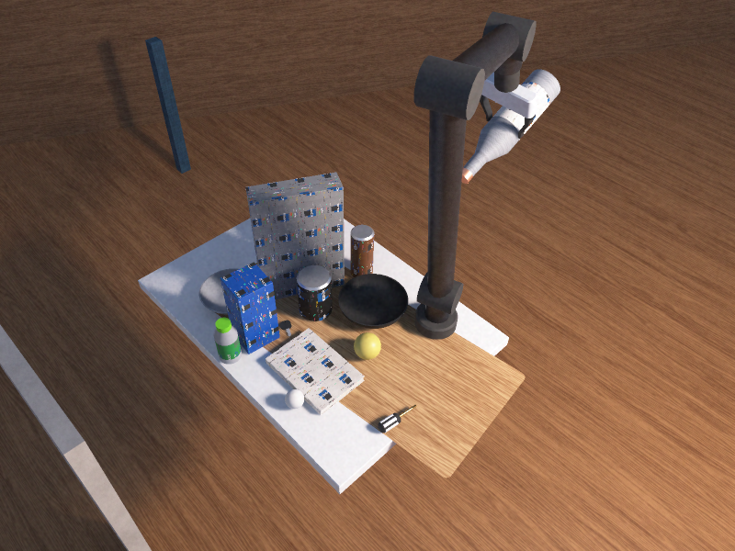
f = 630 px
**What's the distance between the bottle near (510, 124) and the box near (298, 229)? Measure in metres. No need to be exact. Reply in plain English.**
The bottle near (510, 124) and the box near (298, 229) sit about 0.5 m from each other.

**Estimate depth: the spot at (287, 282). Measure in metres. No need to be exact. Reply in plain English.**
From the viewpoint of this photo, the spot at (287, 282) is 1.4 m away.

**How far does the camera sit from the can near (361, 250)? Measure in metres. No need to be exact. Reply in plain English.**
From the viewpoint of this photo, the can near (361, 250) is 1.4 m away.

